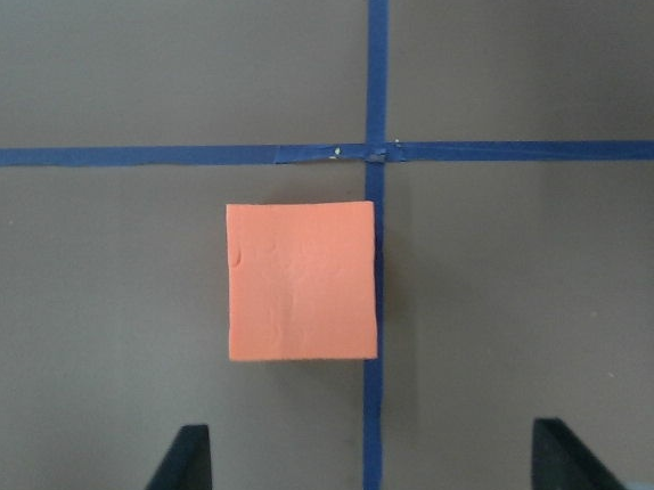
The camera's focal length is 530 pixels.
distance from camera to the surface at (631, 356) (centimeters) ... 26.8
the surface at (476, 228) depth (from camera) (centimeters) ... 26.6
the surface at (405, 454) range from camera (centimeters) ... 26.9
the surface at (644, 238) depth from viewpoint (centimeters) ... 26.8
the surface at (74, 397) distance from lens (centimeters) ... 26.7
